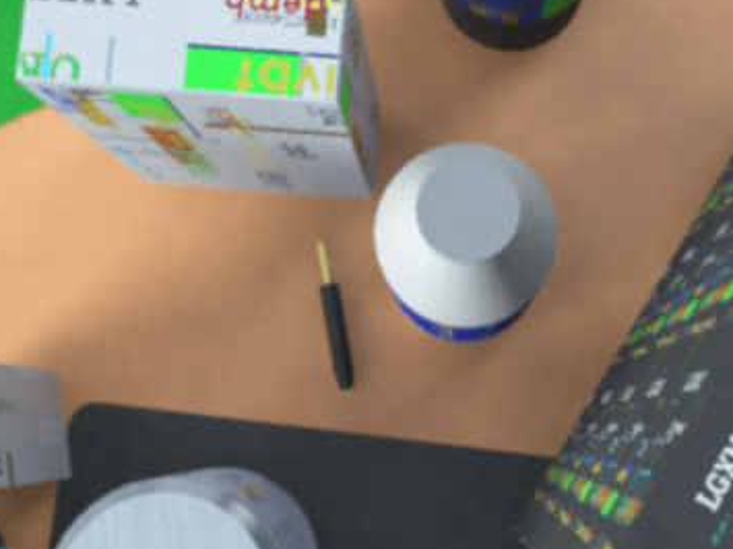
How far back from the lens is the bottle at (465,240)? About 0.385 m.
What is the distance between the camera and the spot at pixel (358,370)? About 0.537 m.
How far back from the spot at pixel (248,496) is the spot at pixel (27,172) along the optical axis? About 0.101 m.
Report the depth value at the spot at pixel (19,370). About 0.495 m.
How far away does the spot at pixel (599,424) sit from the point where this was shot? About 0.438 m.
